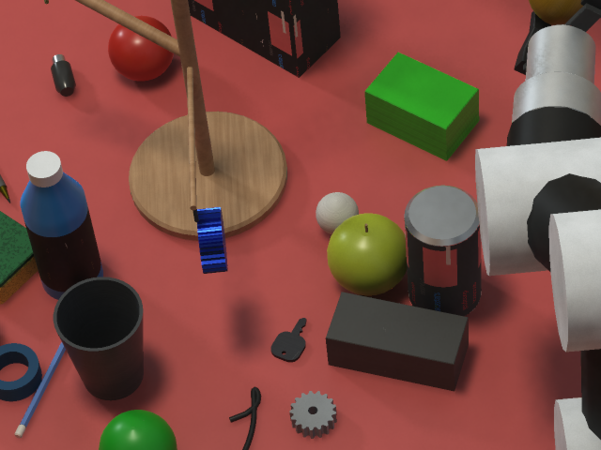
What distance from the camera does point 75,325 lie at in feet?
6.367

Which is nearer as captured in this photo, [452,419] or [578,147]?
[578,147]

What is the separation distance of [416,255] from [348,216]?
12.6 centimetres

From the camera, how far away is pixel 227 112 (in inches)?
84.69

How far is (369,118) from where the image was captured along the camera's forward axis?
6.958 feet

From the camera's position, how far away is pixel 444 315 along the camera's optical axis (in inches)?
76.19

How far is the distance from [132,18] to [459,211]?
0.338 metres

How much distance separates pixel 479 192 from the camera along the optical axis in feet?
5.831

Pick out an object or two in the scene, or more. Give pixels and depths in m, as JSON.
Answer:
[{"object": "block", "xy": [422, 106], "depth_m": 2.074}, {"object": "plug", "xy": [63, 76], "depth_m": 2.167}]

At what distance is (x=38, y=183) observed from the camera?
6.267 feet

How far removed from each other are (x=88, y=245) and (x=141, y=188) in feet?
0.393

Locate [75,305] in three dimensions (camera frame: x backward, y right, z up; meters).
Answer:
(-1.929, -0.196, -0.070)

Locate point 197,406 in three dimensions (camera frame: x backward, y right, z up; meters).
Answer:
(-1.948, -0.091, -0.160)

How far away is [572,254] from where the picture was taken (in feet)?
5.195

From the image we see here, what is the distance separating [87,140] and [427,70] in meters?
0.336

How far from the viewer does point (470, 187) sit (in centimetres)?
207.5

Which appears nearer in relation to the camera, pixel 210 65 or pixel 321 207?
pixel 321 207
